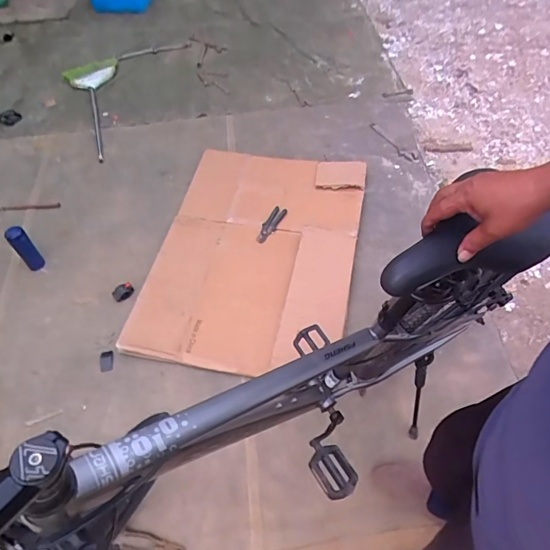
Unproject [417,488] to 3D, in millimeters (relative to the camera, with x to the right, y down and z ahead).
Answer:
(359, 538, 1092)

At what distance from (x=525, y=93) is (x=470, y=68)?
0.910ft

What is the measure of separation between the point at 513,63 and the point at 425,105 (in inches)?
21.82

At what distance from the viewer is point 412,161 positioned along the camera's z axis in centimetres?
176.2

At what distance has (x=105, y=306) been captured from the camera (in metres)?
1.493

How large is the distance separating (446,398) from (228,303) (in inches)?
28.38

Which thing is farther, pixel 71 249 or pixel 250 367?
pixel 71 249

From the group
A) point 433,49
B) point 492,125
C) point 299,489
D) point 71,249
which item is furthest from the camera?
point 433,49

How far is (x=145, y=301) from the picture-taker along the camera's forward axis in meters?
1.389

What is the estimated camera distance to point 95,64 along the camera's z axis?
2.247 metres

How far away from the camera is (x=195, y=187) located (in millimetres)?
1710

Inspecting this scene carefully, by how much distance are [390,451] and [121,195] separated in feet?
4.327

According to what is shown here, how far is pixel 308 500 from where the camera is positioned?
1.113m

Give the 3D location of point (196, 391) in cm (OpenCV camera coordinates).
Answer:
(-23.3, 34.6, 128.2)

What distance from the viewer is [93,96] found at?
215.1 cm

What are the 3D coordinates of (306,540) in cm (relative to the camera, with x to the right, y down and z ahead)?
(7.9, 65.7, 107.1)

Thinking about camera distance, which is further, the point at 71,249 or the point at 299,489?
the point at 71,249

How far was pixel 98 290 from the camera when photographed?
1.537 metres

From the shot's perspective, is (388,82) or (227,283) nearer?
(227,283)

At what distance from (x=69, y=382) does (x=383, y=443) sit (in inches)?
36.86

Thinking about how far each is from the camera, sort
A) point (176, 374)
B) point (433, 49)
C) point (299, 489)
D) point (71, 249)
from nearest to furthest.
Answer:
1. point (299, 489)
2. point (176, 374)
3. point (71, 249)
4. point (433, 49)

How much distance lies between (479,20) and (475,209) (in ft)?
7.672

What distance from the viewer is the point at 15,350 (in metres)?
1.347
